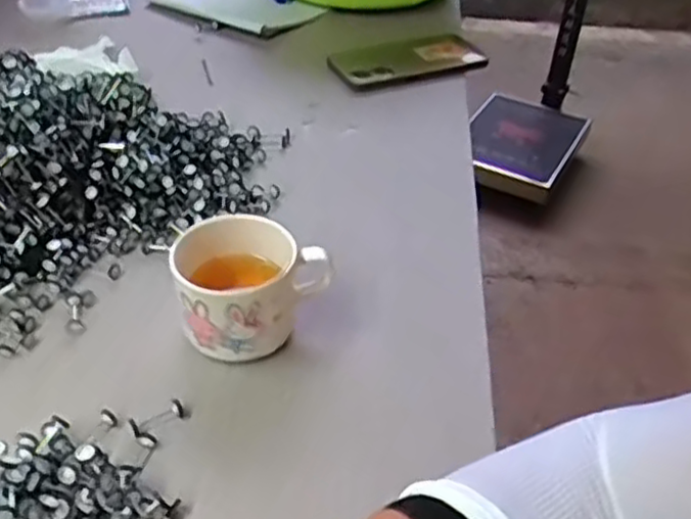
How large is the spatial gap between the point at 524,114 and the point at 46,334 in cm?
168.6

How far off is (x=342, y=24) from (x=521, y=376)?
2.675 feet

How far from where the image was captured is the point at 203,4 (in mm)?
901

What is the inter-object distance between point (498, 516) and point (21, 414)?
0.269 metres

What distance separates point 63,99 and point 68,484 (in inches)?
12.15

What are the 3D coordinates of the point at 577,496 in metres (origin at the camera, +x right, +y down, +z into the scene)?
(0.100, 0.102, 0.315)

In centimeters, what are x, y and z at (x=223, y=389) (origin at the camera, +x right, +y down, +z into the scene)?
(-7.3, 7.8, 43.7)

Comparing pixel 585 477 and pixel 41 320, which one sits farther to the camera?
pixel 41 320

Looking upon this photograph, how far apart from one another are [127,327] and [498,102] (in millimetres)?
1475

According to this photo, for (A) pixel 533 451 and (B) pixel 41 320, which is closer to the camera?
(A) pixel 533 451

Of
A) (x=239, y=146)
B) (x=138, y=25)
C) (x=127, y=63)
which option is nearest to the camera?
(x=239, y=146)

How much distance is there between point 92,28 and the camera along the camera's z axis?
0.848 metres

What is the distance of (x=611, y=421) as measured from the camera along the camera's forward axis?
34.4 cm

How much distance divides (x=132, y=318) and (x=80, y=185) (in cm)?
11.4

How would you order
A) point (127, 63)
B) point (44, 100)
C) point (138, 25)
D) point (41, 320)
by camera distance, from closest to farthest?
1. point (41, 320)
2. point (44, 100)
3. point (127, 63)
4. point (138, 25)

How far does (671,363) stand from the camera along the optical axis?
1525mm

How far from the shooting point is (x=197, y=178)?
546 millimetres

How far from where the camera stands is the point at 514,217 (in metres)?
1.752

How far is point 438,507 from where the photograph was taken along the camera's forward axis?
30.6 centimetres

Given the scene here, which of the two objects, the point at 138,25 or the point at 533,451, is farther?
the point at 138,25

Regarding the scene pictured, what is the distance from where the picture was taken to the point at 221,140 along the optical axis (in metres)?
0.606

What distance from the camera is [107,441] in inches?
16.00

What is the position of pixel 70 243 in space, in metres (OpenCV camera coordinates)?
(-0.195, -0.011, 0.516)
